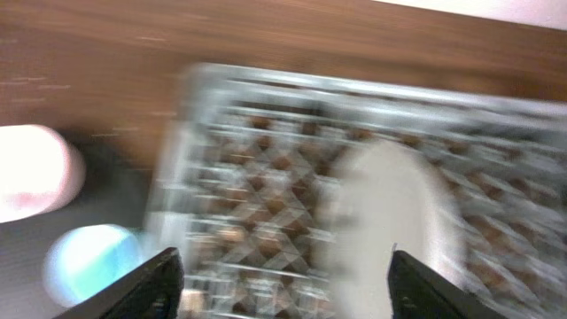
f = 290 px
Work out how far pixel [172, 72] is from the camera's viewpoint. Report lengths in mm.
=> Looks like 431 mm.
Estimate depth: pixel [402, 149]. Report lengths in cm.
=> Its depth is about 24.5 cm.
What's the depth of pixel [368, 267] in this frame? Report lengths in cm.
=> Approximately 28.6 cm.
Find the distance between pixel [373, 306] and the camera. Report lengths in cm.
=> Roughly 26.4 cm from the viewpoint.
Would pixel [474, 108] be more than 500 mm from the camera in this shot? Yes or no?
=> no
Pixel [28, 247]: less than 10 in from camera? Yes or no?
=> no
